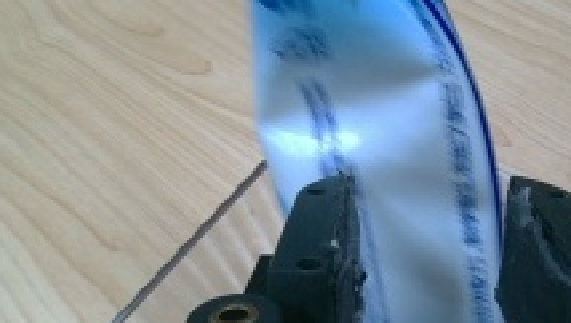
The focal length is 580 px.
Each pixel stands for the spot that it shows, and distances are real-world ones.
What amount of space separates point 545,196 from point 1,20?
13.70 inches

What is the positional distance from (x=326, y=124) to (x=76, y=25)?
0.914ft

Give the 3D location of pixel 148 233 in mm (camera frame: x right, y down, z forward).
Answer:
(-58, 32, 263)

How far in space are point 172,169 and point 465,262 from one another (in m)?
0.203

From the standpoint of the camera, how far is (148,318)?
240 millimetres

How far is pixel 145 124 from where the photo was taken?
299 mm

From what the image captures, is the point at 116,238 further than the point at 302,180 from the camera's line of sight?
Yes

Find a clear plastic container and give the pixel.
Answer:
(158, 286)

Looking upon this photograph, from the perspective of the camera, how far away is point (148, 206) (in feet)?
0.890

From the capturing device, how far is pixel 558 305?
0.236 feet

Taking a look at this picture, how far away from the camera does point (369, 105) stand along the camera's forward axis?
10.6cm

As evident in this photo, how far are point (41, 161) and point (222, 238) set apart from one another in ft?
0.336

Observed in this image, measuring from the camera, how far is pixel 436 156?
0.346ft

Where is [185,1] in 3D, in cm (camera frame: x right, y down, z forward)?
(-5.4, -8.9, 34.7)

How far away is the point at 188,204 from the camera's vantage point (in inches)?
10.55

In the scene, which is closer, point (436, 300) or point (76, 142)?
point (436, 300)

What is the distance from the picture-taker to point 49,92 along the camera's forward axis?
0.323 metres
